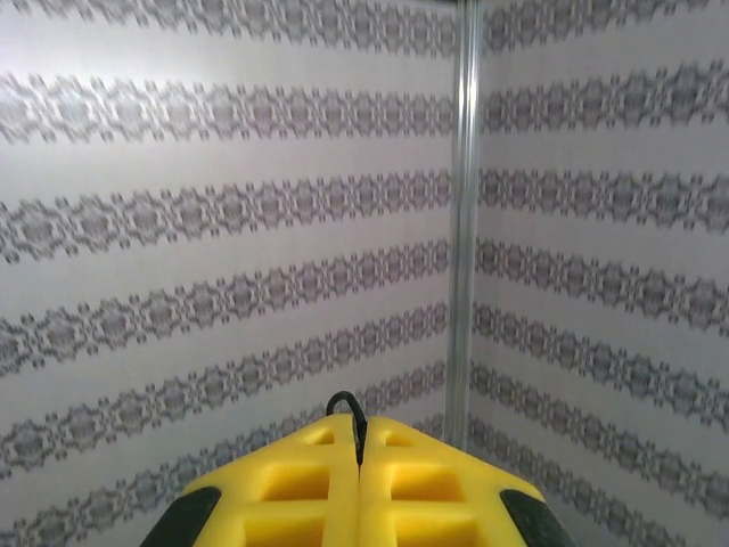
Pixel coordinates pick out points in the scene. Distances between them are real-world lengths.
**How far is point 452,360 located from point 342,519? Tell me briefly.**
The real-world distance between point 452,360 and point 342,519 is approximately 37.9in.

**How far is point 553,67 located from point 513,104? Tell me briefly.**
The real-world distance between point 553,67 and point 513,104 is approximately 3.4in.

**How far is point 387,190 located from point 246,256? Tell me briefly.**
The real-world distance between point 387,190 and point 246,256 is approximately 11.1in.

**From the camera, how far is point 452,360? Tell me briefly.**
The picture puts point 452,360 at a depth of 38.8in.

**Taking 60in as the threshold, is point 553,67 beyond it from the camera?**
no

**how far away is point 513,104 from the camera in this shot
Tell me briefly.**
Point 513,104 lies at roughly 30.1in from the camera.

